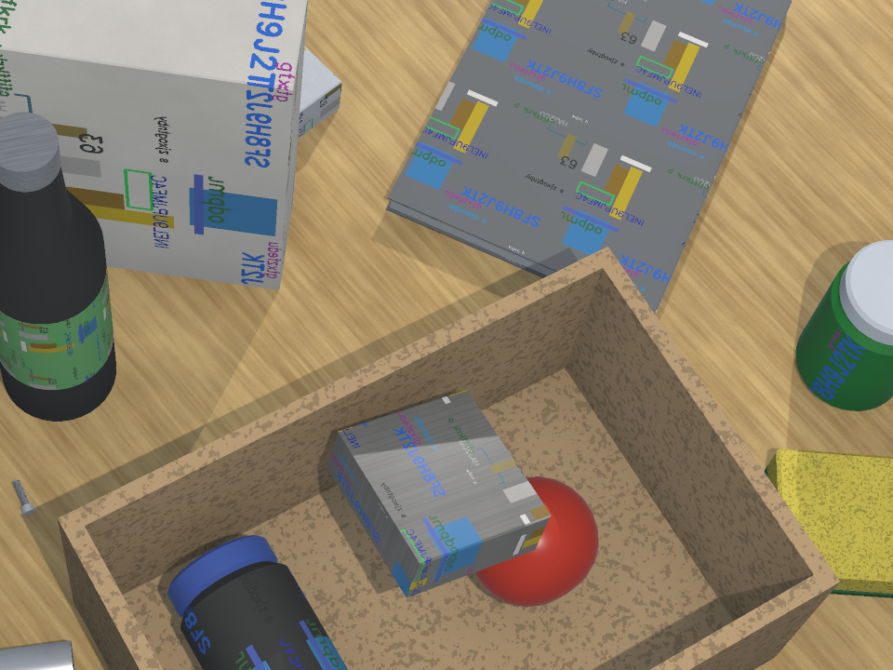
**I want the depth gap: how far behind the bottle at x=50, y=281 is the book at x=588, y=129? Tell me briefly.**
Just about 23.0 centimeters.

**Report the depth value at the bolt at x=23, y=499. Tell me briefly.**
101.6 centimeters or so.

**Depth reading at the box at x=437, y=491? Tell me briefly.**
93.7 centimeters, roughly.

